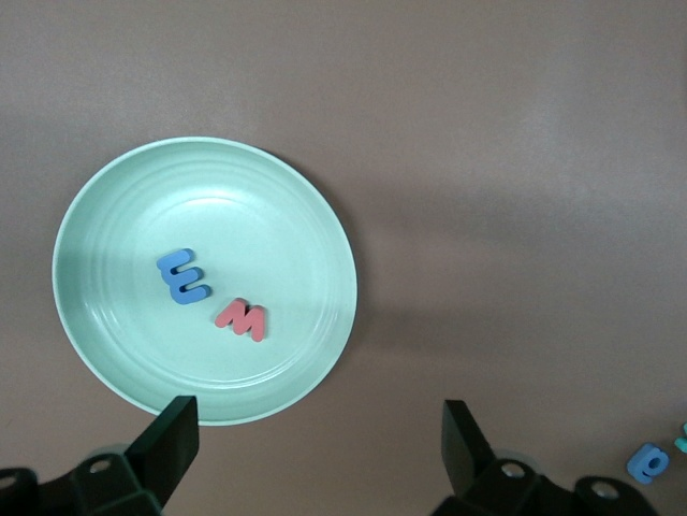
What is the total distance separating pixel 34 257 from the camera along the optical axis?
0.957ft

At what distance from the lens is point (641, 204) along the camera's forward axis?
1.015 feet

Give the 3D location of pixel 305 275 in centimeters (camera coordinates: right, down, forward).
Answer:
(-3.0, 0.9, 30.0)

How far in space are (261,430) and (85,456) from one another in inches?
5.57

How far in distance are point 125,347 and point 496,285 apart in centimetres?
27.9

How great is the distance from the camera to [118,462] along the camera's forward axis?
0.108m

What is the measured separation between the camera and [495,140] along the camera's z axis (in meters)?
0.292

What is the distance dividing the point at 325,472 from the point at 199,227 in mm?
224

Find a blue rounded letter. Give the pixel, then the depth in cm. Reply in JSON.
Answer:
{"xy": [184, 277], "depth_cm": 29.0}

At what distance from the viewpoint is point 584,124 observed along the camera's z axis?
0.962ft

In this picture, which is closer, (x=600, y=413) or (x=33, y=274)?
(x=33, y=274)

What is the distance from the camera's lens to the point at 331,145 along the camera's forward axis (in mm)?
286

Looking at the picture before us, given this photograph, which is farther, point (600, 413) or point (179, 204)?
point (600, 413)

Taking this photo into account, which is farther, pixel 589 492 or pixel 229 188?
pixel 229 188

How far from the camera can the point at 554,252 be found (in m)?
0.313

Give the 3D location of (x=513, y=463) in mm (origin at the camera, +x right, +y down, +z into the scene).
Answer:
(43, 52, 107)

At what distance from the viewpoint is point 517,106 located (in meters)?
0.288

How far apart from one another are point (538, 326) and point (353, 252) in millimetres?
158

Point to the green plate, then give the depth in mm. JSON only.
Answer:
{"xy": [311, 205], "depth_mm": 277}
